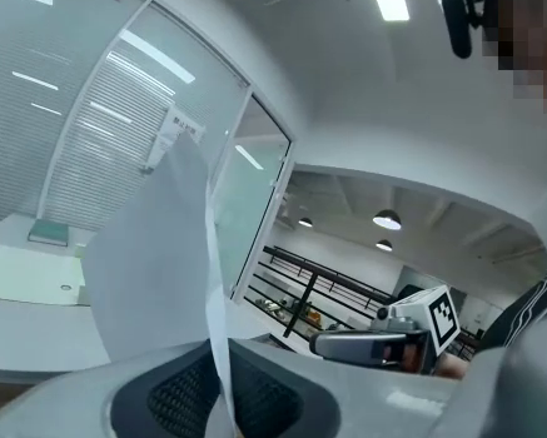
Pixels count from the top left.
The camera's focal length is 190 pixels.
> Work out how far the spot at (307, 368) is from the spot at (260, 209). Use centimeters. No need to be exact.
221
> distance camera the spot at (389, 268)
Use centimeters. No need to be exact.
565
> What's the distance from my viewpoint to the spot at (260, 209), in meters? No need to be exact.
2.27
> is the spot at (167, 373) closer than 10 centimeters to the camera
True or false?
true
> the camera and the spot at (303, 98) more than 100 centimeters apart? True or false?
true
